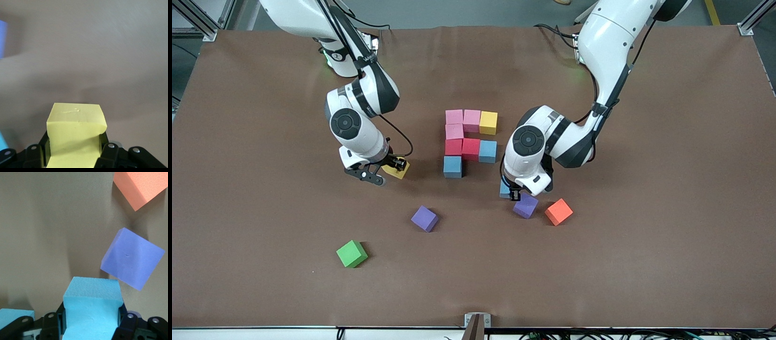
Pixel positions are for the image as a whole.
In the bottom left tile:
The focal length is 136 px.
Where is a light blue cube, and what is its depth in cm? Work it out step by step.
Position in the image: (92, 308)
Opposite edges: (64, 308), (118, 309)
Apparent span = √((118 - 64)² + (309 - 308)²) = 54 px
True span ≈ 5.2 cm
Depth = focal length · true span / apparent span = 136 · 5.2 / 54 = 13.1 cm
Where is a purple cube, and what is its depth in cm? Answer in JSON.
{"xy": [132, 259], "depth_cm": 17.0}
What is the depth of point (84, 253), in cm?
23.0
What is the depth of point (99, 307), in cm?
13.1
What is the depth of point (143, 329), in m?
0.105
